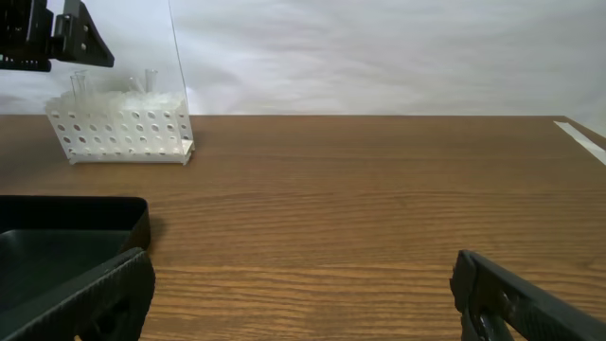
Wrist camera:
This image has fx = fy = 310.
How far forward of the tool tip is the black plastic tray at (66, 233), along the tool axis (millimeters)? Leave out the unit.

189

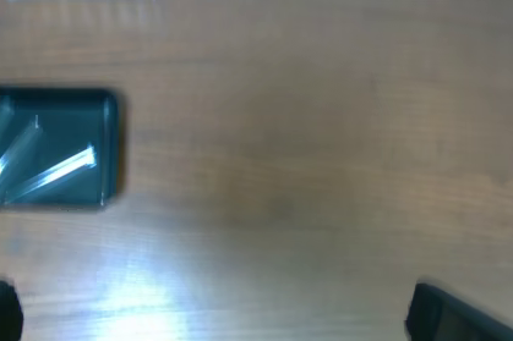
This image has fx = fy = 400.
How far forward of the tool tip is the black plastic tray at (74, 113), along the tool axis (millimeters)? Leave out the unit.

361

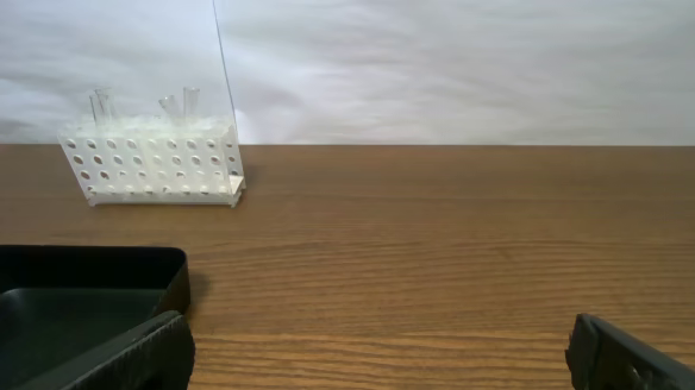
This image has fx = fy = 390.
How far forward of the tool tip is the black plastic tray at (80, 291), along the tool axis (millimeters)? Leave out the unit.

189

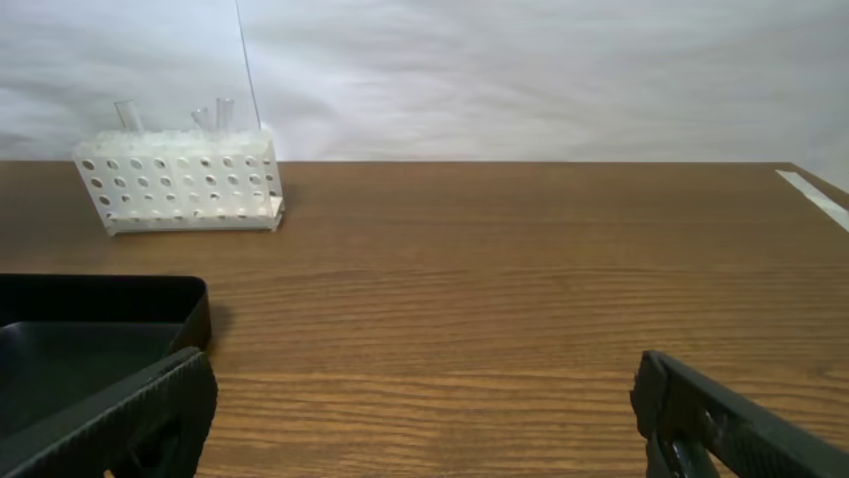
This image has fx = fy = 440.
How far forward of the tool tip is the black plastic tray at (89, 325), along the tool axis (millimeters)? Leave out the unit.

189

